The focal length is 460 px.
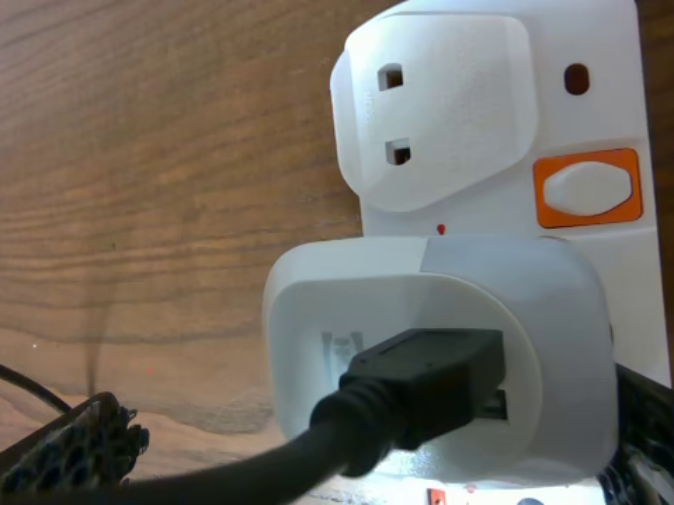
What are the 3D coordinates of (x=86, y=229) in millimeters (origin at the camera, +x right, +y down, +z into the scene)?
(-116, -11, 211)

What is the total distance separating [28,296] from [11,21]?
0.140 m

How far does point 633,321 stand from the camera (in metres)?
0.096

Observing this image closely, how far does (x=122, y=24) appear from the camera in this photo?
0.191m

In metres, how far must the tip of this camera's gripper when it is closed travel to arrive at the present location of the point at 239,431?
0.096

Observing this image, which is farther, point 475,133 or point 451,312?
point 475,133

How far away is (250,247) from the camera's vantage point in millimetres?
168

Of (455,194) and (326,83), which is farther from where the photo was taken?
(326,83)

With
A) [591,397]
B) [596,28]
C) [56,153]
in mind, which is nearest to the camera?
[591,397]

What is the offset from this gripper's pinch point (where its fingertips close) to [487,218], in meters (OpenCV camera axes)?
(0.034, -0.042, 0.008)

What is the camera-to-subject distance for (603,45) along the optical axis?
93mm

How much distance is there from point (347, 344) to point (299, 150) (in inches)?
3.48

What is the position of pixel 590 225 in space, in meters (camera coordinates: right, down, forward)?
(0.054, -0.006, 0.096)

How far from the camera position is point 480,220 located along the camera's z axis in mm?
104

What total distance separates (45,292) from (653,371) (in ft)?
0.826

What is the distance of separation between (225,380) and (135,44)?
0.469 feet

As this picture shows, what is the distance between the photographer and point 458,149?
0.336 feet

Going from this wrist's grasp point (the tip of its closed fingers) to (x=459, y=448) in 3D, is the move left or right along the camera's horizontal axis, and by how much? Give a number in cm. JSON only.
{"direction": "right", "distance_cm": 2.1}

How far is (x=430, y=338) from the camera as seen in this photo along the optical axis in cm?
6.9

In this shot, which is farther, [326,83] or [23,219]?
[23,219]

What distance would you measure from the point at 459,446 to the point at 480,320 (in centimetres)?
2.2

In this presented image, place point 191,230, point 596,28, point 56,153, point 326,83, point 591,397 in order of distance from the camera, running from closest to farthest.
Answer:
point 591,397, point 596,28, point 326,83, point 191,230, point 56,153

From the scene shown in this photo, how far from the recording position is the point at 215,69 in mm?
169

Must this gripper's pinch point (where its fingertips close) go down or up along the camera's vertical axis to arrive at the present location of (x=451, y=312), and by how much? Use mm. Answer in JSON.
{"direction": "up", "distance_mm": 25}

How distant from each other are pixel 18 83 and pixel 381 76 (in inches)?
8.30

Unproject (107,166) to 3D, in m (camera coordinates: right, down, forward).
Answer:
(-0.102, -0.038, 0.201)

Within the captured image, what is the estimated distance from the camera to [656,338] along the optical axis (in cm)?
9.6
